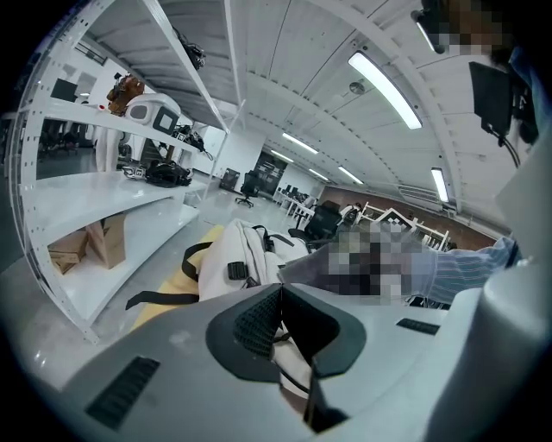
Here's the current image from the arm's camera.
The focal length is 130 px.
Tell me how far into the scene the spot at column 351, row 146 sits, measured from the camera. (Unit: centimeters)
301.0 cm
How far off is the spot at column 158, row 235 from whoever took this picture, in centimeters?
97.9 cm
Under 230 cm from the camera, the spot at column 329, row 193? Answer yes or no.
no
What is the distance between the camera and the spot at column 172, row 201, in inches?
67.3 in
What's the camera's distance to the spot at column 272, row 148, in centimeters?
488.5 cm
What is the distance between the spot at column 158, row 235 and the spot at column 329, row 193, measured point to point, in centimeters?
603.9 cm
